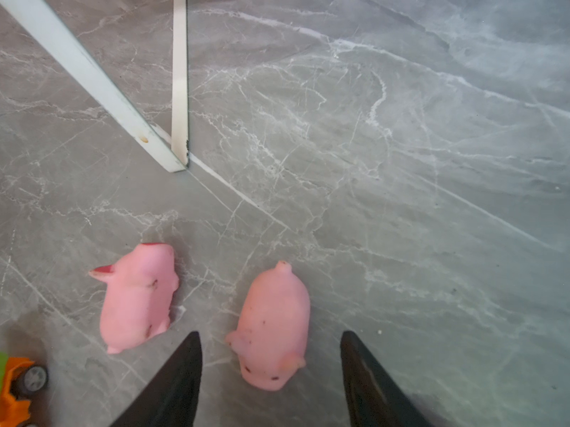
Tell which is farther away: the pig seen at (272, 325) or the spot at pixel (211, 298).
The spot at pixel (211, 298) is further away.
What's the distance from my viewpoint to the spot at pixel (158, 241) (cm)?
It's about 14.1 cm away.
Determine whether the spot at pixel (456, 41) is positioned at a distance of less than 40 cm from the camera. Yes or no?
yes
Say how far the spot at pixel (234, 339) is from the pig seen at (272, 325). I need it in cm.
I'd say 1.6 cm.
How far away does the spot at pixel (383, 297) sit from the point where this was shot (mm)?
About 122 mm from the camera.
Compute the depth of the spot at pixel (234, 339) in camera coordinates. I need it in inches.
3.8 in from the camera.
